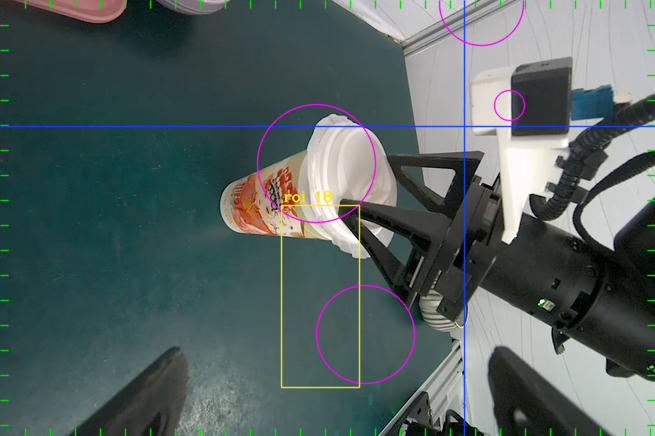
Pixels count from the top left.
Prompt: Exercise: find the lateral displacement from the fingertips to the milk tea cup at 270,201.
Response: left 6.0 cm

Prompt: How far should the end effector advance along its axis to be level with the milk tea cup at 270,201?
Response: ~17.9 cm

